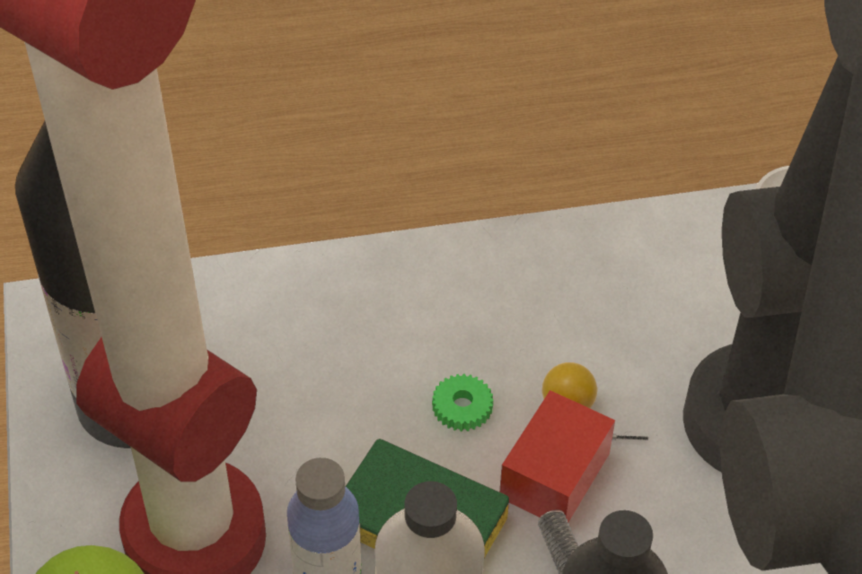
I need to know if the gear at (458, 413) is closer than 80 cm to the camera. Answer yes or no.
No.
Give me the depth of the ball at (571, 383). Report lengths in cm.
It's about 112.9 cm away.
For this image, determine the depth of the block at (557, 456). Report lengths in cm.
108.5 cm.
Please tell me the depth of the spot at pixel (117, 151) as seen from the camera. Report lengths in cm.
Depth: 75.4 cm.
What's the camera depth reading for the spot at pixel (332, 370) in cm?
Roughly 118.1 cm.
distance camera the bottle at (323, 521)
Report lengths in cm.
Close to 98.0 cm.
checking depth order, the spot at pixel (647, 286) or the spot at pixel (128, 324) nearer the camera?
Looks like the spot at pixel (128, 324).
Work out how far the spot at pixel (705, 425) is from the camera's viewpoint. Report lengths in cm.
It's 111.3 cm away.
